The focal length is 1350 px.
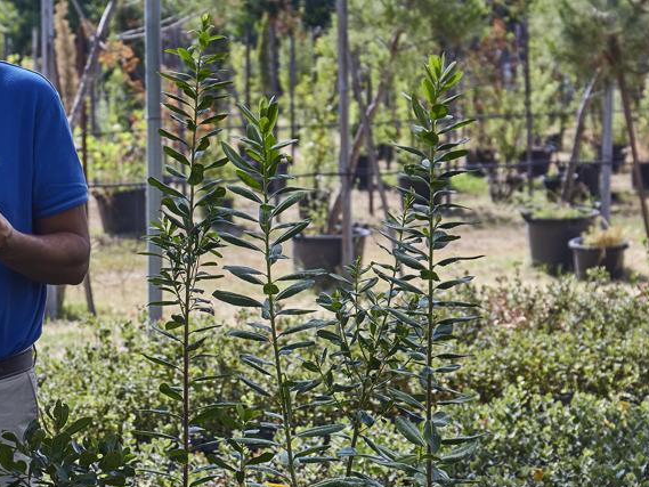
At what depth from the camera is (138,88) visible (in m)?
13.1

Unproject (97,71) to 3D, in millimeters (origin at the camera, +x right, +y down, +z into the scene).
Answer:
(-2344, -1784, 13867)

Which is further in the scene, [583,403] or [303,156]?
[303,156]

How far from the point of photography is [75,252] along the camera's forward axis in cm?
226

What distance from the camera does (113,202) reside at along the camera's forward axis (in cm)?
1095

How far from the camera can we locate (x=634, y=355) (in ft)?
17.1

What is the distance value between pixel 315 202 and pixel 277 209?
8.70 m

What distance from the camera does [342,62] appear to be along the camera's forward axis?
7552 mm

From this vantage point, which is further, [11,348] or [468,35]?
[468,35]

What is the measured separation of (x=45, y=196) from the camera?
2308mm

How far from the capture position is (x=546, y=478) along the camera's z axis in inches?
136

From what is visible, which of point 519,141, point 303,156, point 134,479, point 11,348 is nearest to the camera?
point 11,348

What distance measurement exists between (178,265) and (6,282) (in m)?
0.53

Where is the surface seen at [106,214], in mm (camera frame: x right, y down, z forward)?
(-1801, -236, 11112)

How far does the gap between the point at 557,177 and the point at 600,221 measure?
3232 mm

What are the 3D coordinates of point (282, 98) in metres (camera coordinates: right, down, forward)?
(-0.47, -1.61, 15.05)

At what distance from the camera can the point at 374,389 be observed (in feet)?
6.29

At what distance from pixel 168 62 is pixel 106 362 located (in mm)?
7438

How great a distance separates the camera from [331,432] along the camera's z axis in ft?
5.45

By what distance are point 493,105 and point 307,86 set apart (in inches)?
87.1

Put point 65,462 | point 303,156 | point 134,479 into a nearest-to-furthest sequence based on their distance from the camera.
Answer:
point 65,462 → point 134,479 → point 303,156

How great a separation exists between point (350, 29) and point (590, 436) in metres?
7.79
